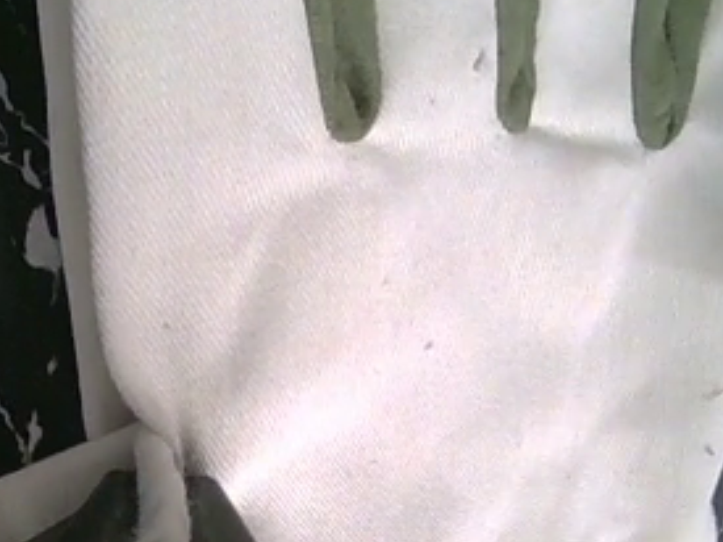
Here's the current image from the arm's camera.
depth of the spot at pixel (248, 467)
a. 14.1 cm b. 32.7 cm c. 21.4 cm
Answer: a
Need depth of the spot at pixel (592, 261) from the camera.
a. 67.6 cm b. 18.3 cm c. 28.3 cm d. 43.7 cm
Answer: b
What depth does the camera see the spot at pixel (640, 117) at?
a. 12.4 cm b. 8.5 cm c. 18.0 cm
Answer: c
